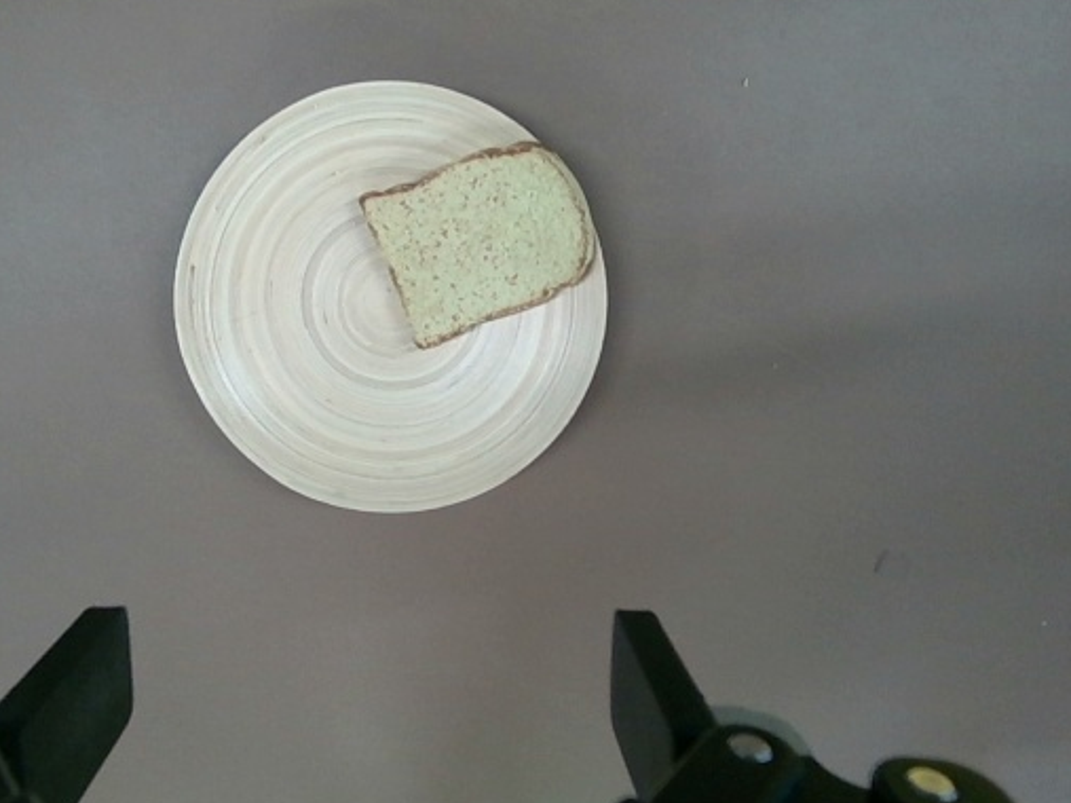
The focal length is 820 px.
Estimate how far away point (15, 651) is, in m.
0.67
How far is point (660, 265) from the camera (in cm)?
60.1
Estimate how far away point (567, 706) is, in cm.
65.9
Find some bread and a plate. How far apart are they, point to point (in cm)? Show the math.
Bread: pixel (489, 235), depth: about 55.6 cm
Plate: pixel (305, 366), depth: about 60.5 cm
Difference in the image plane: about 15.9 cm
Depth difference = 60.5 - 55.6 = 4.9 cm
Straight-line distance = sqrt(difference in the image plane^2 + depth difference^2) = sqrt(15.9^2 + 4.9^2) = 16.6 cm
